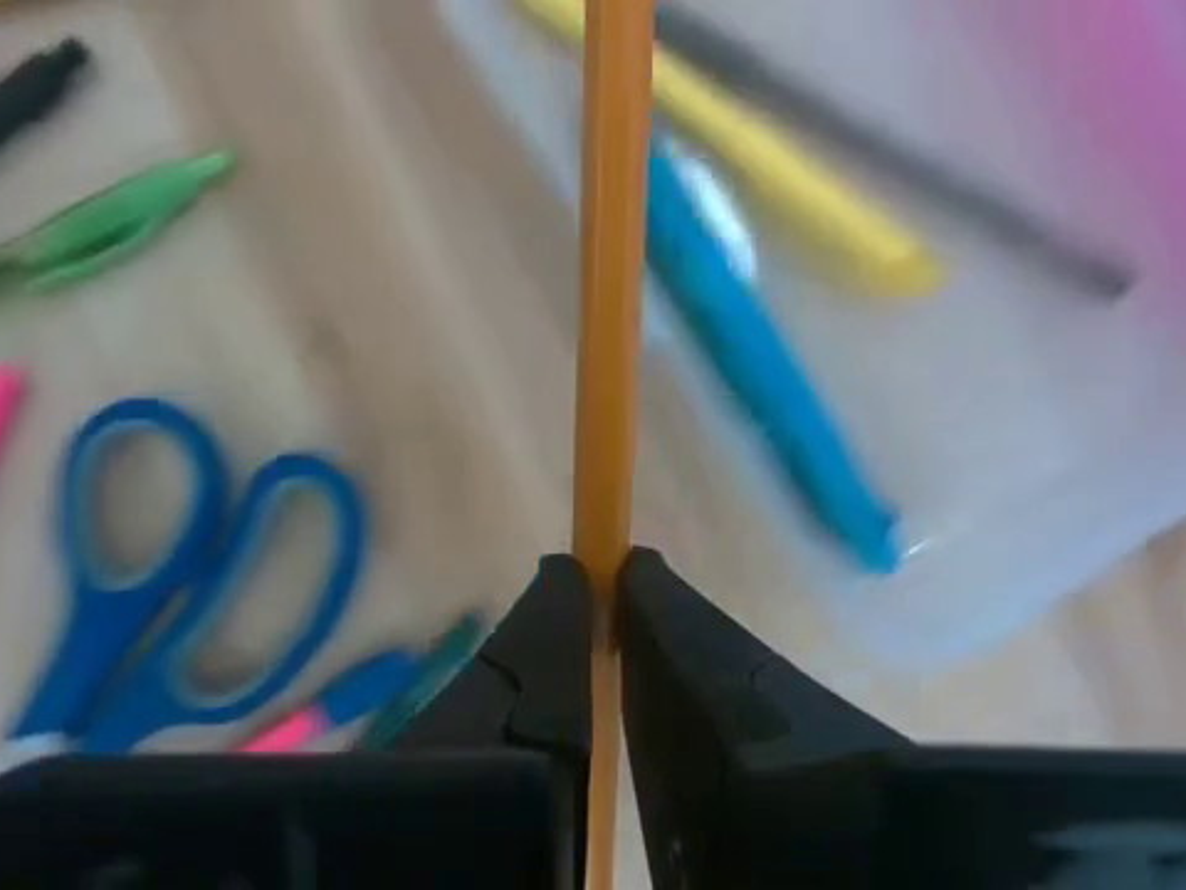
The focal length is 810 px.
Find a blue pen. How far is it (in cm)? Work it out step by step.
Position in the image: (720, 310)
Edges: (728, 383), (786, 347)
Apparent size = sqrt((786 - 728)^2 + (383 - 347)^2) = 68 px
True size ≈ 1.6 cm
Depth = focal length * true size / apparent size = 810 * 1.6 / 68 = 19.1 cm
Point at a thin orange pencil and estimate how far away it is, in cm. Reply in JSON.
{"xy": [616, 307], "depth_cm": 9.8}
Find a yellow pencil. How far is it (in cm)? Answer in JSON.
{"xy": [885, 260], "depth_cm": 19.3}
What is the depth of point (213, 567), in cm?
19.4
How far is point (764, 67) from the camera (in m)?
0.200
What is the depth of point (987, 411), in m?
0.206
